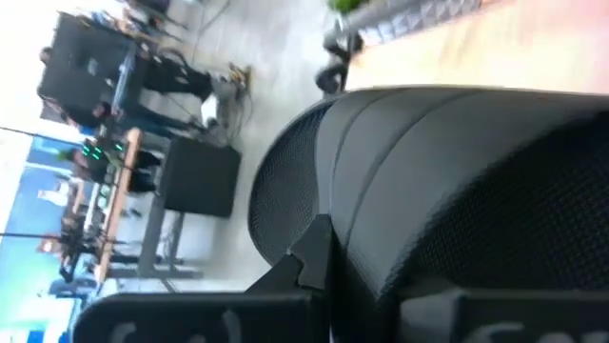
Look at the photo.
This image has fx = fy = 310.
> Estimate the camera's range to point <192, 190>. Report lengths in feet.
8.3ft.
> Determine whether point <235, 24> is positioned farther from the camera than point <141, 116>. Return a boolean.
True
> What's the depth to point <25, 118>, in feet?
10.2ft.
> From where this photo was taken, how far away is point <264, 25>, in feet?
10.1ft.
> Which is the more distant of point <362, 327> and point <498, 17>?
Point <498, 17>.
